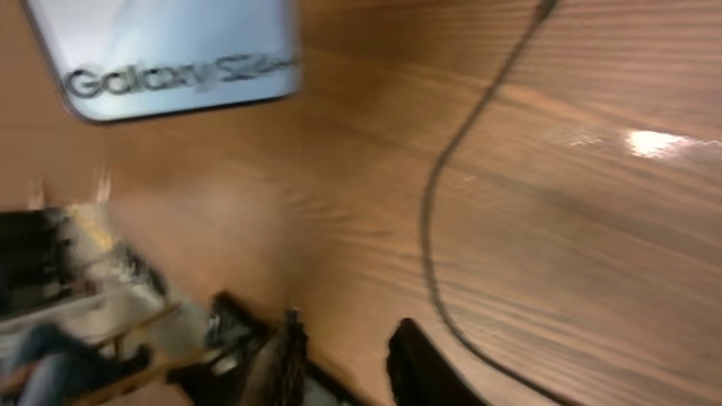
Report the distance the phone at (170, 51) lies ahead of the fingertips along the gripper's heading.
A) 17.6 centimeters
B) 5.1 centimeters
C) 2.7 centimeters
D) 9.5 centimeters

B

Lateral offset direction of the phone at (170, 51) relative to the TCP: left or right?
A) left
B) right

A

